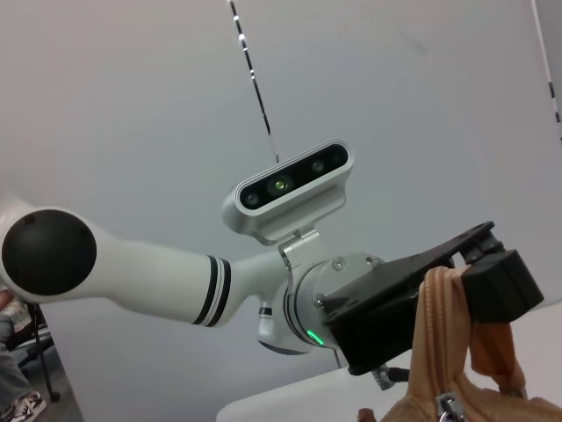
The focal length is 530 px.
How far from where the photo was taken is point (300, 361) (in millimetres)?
825

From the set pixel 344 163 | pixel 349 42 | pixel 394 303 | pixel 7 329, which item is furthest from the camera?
pixel 7 329

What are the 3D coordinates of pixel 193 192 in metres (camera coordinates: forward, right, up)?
(0.771, -0.136, 0.029)

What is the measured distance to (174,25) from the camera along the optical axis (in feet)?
2.42

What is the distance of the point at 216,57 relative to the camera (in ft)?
2.44

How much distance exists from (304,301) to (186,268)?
0.13m

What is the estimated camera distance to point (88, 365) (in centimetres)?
81.4

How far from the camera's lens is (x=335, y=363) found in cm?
82.4

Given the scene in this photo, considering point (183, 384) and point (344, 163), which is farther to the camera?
point (183, 384)

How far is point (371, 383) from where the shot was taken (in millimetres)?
719

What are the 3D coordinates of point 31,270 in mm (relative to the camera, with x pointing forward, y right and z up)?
(364, -174, -39)

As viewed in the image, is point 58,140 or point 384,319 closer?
point 384,319

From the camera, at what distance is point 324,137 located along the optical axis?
0.77 m

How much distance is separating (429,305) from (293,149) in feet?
1.94

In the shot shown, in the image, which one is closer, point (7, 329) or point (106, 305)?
point (106, 305)

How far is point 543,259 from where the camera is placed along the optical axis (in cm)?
80.4

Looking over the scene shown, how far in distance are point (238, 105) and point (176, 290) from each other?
1.339 feet

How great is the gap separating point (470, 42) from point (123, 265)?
0.59 metres

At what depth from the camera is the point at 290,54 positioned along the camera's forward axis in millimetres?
748

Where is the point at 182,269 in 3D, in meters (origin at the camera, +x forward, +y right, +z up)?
(0.412, -0.081, -0.044)

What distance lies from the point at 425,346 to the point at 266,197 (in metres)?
0.15

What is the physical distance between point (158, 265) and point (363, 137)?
446 millimetres

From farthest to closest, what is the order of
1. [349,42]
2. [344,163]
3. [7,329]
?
[7,329]
[349,42]
[344,163]
